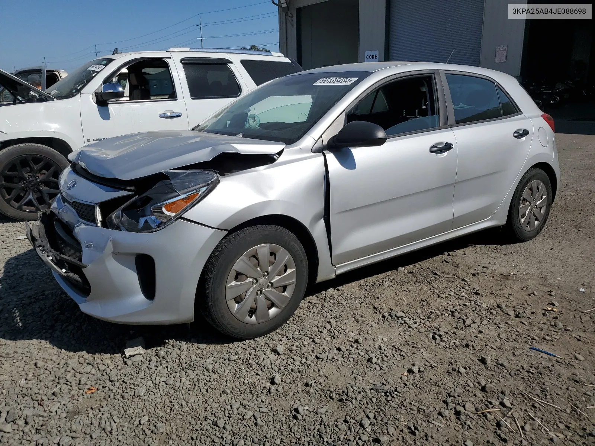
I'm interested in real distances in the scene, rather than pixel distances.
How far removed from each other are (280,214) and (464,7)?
17.7 m

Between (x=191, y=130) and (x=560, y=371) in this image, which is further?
(x=191, y=130)

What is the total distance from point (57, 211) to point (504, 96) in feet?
12.7

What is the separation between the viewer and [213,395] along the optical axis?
256cm

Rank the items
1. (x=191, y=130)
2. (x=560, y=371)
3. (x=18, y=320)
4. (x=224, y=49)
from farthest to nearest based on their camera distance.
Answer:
(x=224, y=49)
(x=191, y=130)
(x=18, y=320)
(x=560, y=371)

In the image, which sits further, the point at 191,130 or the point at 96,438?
the point at 191,130

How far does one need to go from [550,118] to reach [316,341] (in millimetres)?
3466

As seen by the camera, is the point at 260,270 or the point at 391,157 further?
the point at 391,157

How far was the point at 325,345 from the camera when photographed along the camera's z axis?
3002mm

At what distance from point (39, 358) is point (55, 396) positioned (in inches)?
17.0

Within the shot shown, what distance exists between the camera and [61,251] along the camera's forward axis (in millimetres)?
3070

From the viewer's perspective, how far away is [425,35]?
19.4 metres

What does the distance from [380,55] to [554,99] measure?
7.23 metres

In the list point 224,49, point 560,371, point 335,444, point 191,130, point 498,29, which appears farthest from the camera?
point 498,29

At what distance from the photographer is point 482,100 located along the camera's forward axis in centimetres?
427

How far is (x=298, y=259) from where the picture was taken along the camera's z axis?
10.1ft

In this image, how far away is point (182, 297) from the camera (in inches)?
108

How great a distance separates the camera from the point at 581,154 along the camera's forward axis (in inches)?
382

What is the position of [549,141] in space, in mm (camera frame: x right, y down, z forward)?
(2414, -782, 4660)

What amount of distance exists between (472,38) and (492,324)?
666 inches

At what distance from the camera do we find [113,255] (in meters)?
2.67

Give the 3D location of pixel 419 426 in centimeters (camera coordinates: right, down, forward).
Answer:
(57, 96, 229)

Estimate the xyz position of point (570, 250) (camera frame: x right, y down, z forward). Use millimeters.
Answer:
(2533, 254, 4512)
